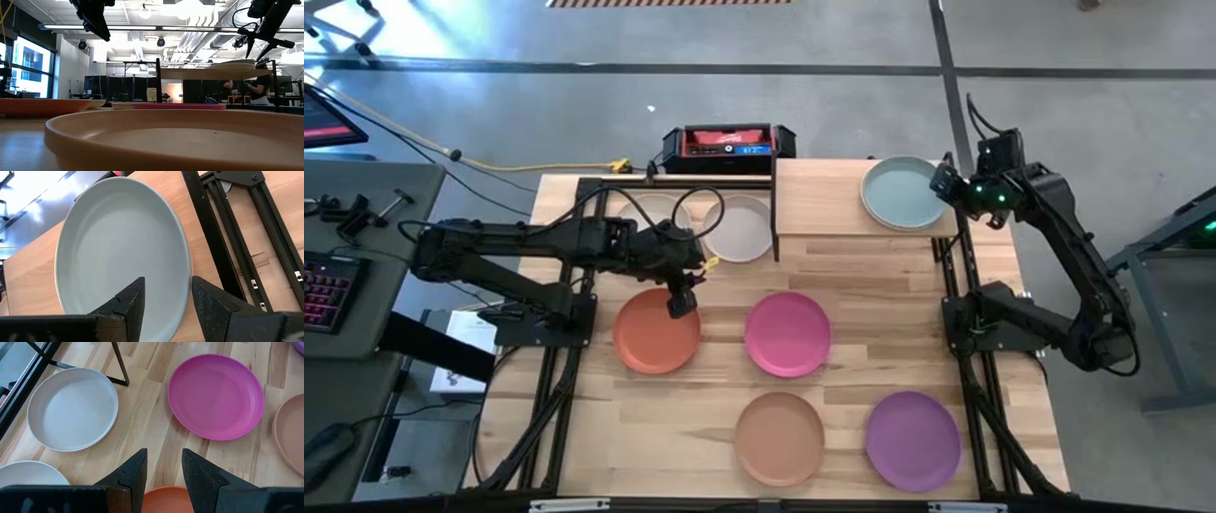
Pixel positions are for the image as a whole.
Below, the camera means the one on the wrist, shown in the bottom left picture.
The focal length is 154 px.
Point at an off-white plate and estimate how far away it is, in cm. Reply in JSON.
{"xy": [71, 409], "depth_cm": 33.4}
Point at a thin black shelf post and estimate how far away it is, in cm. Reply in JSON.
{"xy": [121, 366], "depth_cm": 28.0}
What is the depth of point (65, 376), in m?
0.343
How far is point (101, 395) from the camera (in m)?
0.343
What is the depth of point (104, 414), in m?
0.330
